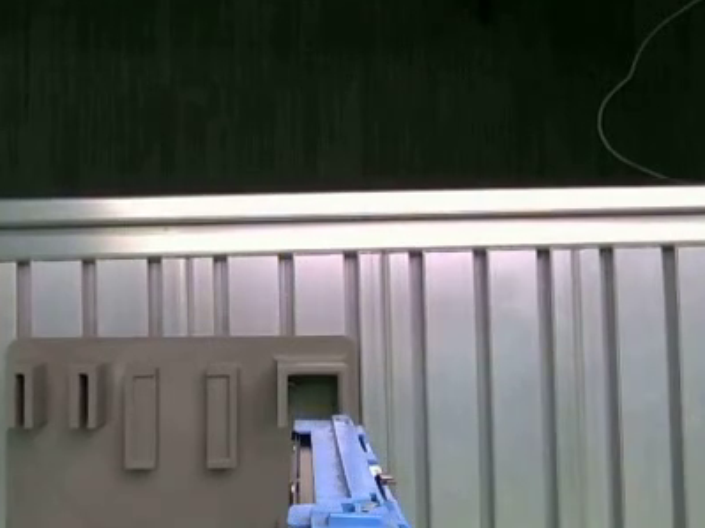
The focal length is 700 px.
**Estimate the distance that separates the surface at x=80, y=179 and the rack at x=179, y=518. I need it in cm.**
95.8 cm

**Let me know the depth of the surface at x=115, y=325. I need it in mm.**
412 mm

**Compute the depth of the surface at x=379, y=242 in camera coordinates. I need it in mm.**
432 mm

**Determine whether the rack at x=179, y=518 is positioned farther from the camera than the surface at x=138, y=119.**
No

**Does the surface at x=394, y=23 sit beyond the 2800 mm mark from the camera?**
No

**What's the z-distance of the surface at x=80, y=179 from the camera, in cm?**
122.4 cm

